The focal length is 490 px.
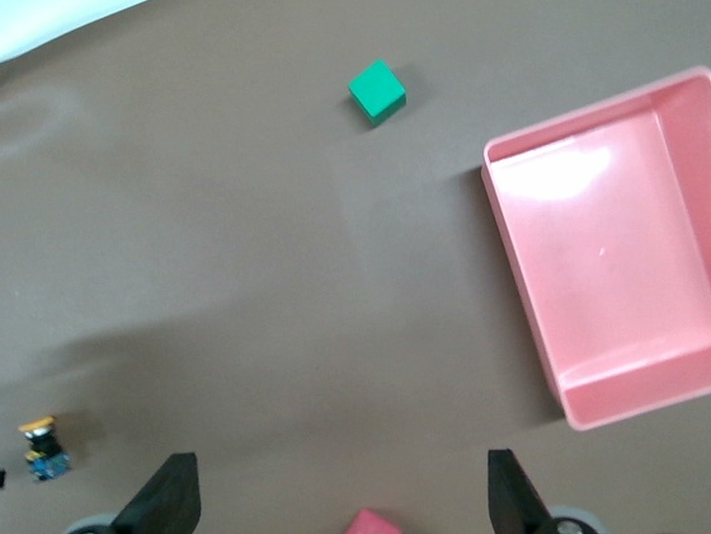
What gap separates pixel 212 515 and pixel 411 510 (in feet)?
0.885

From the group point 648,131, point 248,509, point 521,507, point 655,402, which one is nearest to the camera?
point 521,507

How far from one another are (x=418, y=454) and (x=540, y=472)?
156 mm

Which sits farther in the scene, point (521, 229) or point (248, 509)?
point (248, 509)

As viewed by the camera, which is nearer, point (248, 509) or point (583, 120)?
point (583, 120)

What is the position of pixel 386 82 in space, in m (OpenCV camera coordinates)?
(0.036, -0.211, 0.564)

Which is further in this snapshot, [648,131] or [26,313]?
[26,313]

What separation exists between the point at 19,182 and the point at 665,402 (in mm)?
836

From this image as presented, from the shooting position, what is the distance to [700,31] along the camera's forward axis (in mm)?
565

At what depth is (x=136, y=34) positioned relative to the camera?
25.58 inches

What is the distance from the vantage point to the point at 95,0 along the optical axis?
0.648m

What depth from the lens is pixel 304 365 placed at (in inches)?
25.20

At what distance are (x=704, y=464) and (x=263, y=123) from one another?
0.698m

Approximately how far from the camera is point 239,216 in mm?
643

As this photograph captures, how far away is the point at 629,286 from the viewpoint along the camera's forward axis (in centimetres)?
58.5

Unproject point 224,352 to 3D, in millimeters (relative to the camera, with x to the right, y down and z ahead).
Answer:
(-173, 113, 652)

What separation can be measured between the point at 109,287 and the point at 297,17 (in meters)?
0.429

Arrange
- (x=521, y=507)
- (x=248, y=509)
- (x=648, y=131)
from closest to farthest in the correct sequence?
(x=521, y=507), (x=648, y=131), (x=248, y=509)

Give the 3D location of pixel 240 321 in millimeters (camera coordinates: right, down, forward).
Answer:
(-150, 71, 648)

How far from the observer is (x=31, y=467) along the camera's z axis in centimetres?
63.7

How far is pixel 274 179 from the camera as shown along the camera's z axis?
0.635m

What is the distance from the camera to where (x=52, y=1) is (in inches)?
25.73

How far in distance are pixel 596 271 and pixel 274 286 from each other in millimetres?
403
